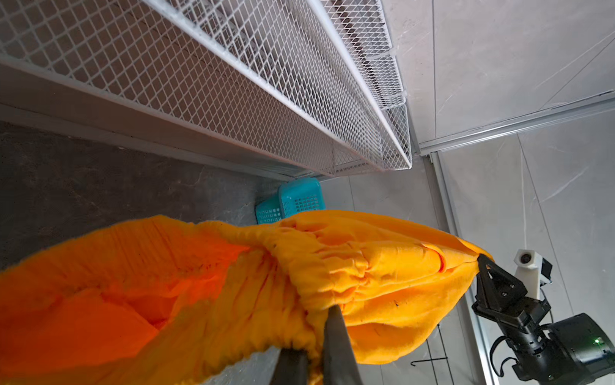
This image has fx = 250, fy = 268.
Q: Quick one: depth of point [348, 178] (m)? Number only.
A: 0.910
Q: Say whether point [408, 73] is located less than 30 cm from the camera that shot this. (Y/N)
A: N
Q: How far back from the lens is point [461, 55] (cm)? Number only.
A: 34.9
